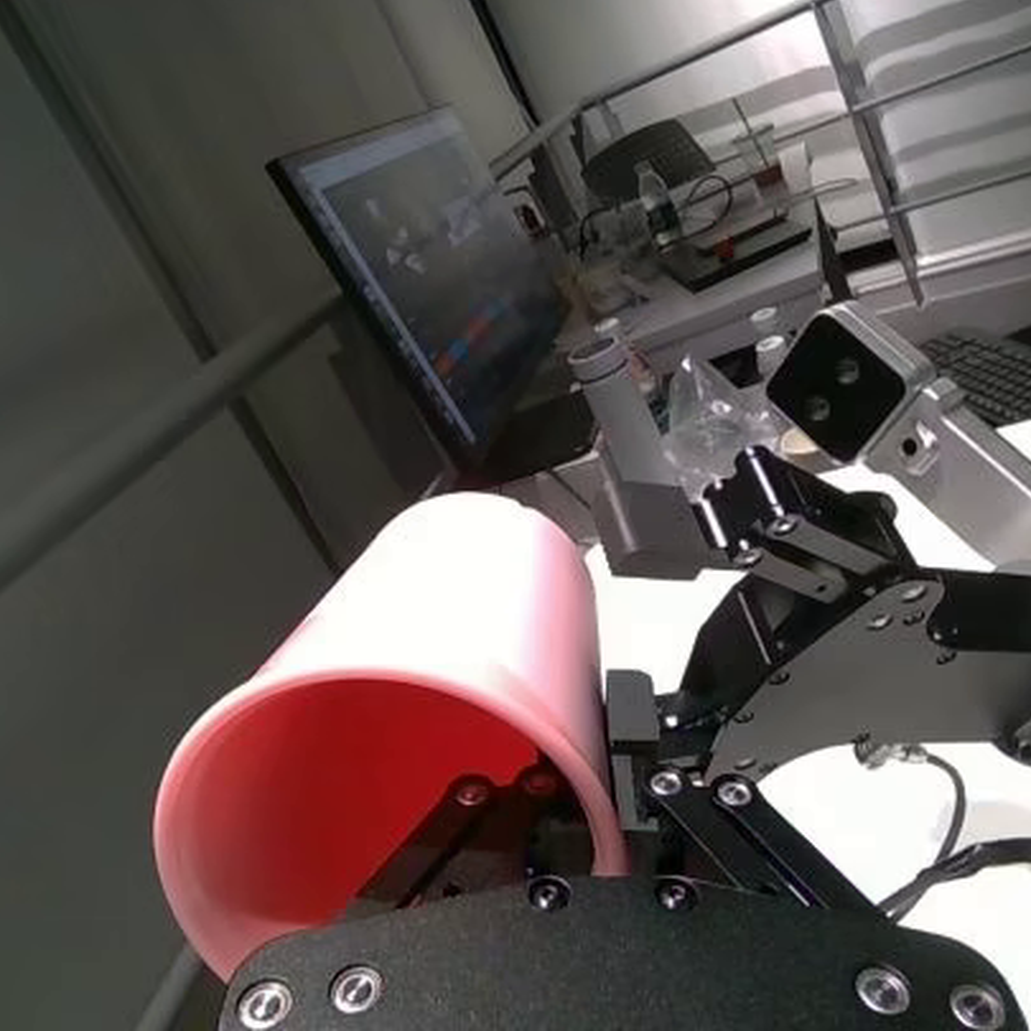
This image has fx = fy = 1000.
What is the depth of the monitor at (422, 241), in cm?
117.8
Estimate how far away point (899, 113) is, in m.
2.940
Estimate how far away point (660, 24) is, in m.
3.005
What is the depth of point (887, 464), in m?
0.342
